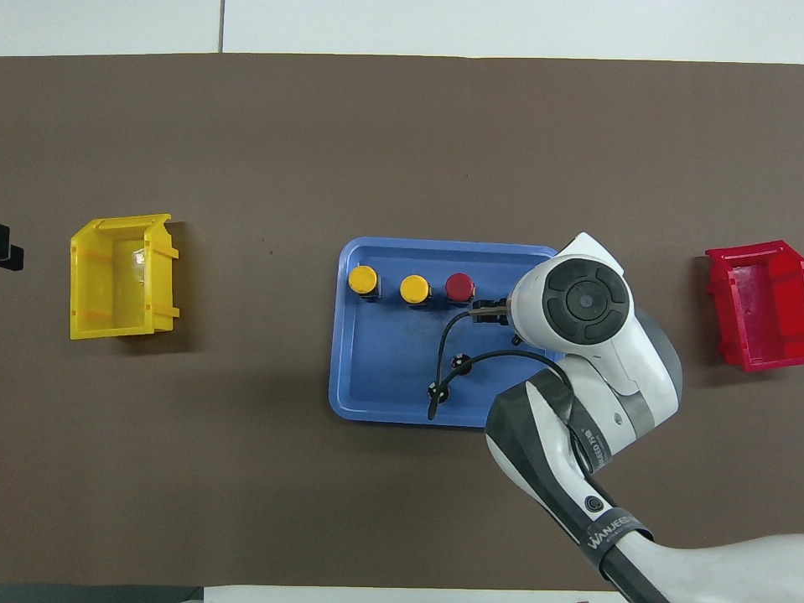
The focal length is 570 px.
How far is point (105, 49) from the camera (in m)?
0.912
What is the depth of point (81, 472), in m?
0.819
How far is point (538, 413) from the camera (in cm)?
48.2
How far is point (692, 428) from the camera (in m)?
0.838
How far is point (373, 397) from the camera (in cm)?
84.1
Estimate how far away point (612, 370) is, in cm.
46.8
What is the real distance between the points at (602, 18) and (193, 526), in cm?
98.3
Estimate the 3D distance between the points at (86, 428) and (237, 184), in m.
0.420
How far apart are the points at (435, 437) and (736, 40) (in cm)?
77.6
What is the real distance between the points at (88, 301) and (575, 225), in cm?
70.7
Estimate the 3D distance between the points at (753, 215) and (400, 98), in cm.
57.0
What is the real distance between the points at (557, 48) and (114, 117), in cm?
69.8
